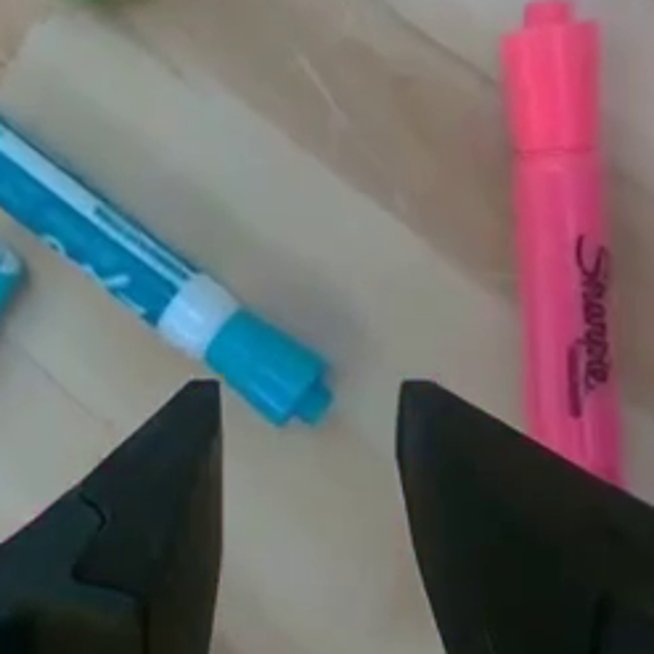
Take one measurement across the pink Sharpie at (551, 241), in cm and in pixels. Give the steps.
True size: about 1.7 cm
Opposite edges: (514, 244), (606, 239)
Apparent size = sqrt((606 - 514)^2 + (244 - 239)^2) = 92 px
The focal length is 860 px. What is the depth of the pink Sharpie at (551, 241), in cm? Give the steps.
Distance from the camera = focal length * true size / apparent size = 860 * 1.7 / 92 = 15.9 cm
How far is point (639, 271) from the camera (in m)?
0.17
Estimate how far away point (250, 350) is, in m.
0.19
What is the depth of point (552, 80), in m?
0.16
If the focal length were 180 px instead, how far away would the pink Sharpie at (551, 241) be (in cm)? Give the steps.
Distance from the camera = focal length * true size / apparent size = 180 * 1.7 / 92 = 3.3 cm
